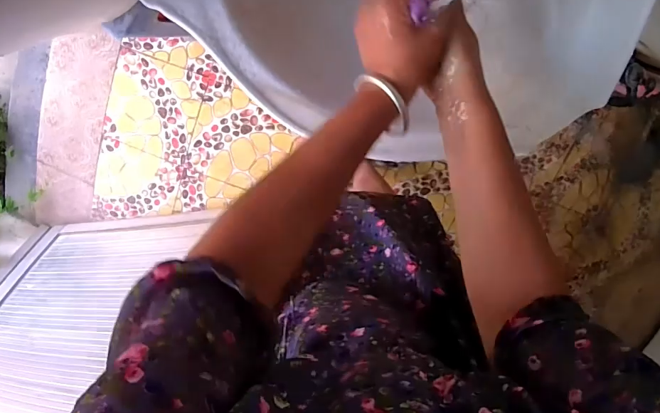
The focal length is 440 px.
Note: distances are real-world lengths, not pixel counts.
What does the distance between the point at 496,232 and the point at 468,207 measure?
3.5cm

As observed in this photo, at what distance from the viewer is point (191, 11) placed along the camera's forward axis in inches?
17.10

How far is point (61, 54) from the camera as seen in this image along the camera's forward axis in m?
1.14

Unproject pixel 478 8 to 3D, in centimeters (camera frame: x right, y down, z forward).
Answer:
(15.1, -19.9, 39.5)

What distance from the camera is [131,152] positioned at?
1303 millimetres

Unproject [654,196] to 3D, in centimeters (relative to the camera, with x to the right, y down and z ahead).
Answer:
(132.0, 1.5, 143.9)

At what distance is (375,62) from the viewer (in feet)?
1.25

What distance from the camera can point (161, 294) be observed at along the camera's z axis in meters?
0.31

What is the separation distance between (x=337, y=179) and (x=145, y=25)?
1.685ft

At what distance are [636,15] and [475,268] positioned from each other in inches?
14.30

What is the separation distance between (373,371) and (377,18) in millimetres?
294

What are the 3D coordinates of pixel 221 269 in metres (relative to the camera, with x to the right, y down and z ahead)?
(-0.075, 0.045, 0.298)

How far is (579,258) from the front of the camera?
1.59 m

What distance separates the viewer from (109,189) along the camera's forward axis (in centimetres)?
137.1

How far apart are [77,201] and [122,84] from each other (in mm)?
493

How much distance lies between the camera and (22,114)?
1250mm

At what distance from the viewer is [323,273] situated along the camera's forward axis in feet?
2.37
